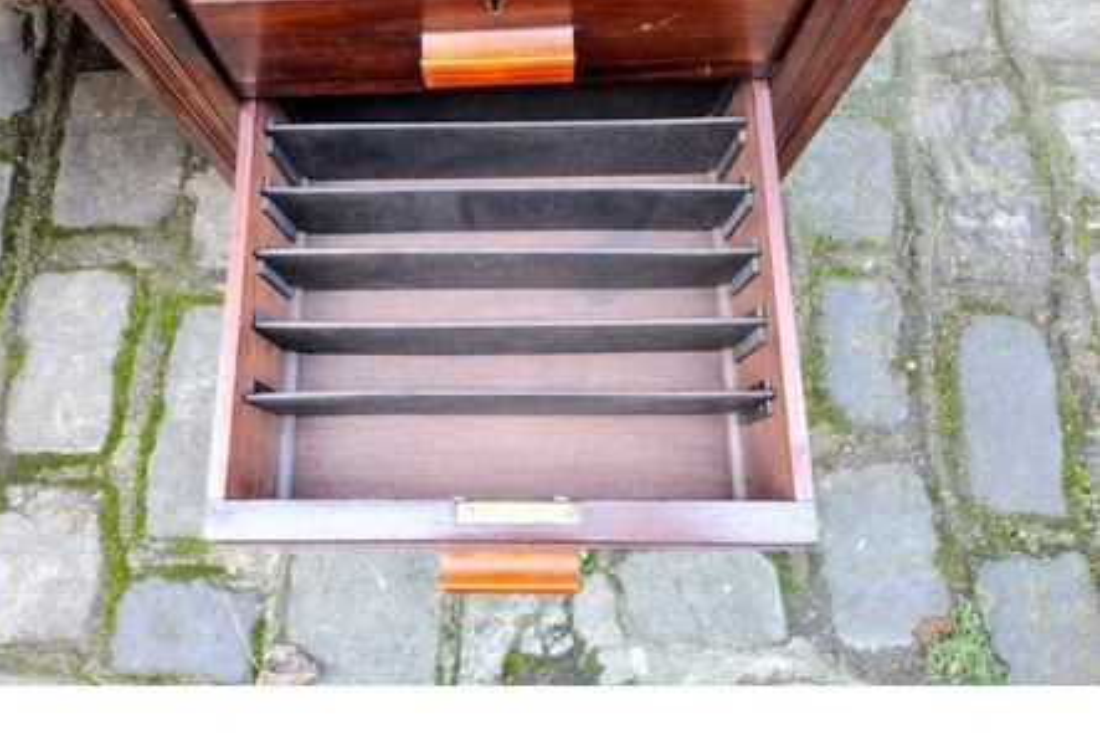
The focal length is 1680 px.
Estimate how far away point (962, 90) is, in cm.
125.1
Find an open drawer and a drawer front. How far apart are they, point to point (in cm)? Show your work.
Open drawer: at (510, 324), depth ≈ 94.6 cm
Drawer front: at (594, 13), depth ≈ 89.0 cm
Offset across the image ≈ 17.4 cm
Depth offset = 94.6 - 89.0 = 5.6 cm
Straight-line distance = sqrt(offset across the image^2 + depth offset^2) = sqrt(17.4^2 + 5.6^2) = 18.3 cm
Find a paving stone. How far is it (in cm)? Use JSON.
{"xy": [184, 428], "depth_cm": 116.5}
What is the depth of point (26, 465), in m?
1.160
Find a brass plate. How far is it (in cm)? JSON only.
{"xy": [520, 513], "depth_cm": 85.8}
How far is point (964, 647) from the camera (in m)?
1.097
